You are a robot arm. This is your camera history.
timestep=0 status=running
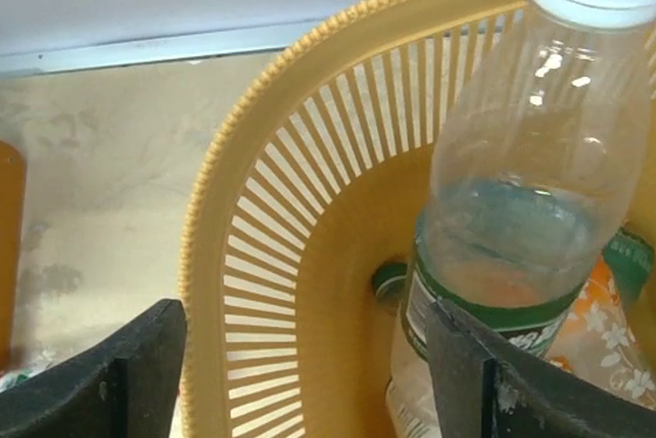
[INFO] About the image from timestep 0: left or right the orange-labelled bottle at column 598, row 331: right
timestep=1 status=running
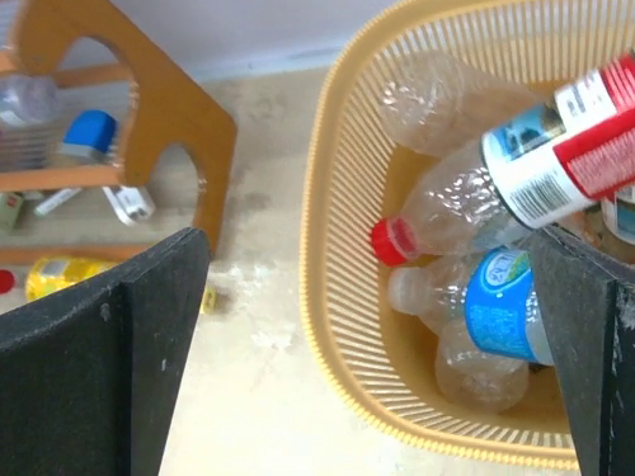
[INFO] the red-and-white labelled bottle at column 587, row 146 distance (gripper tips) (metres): 0.168
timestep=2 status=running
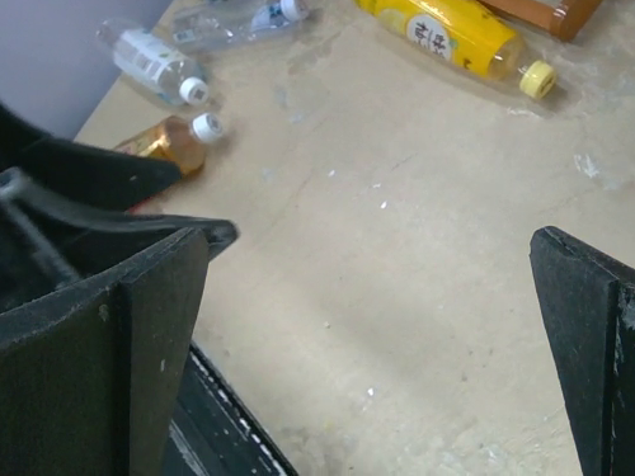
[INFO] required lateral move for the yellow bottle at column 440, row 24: right
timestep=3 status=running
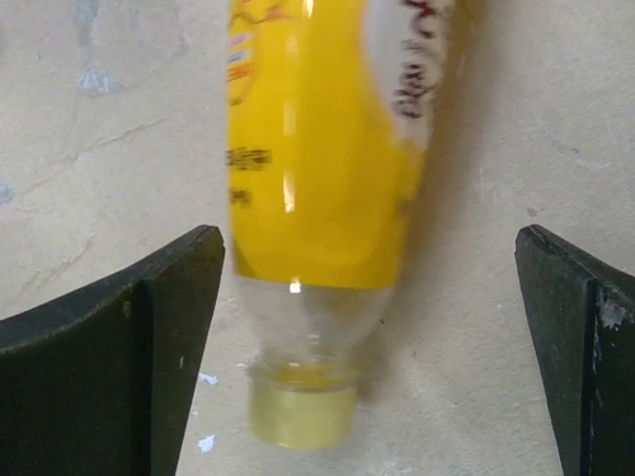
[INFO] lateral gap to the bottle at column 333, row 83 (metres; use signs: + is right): -0.008
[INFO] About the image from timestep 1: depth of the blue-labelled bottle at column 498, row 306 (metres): 0.297
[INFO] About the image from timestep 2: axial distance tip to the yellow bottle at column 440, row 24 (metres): 0.327
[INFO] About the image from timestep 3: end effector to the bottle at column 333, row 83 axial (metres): 0.021
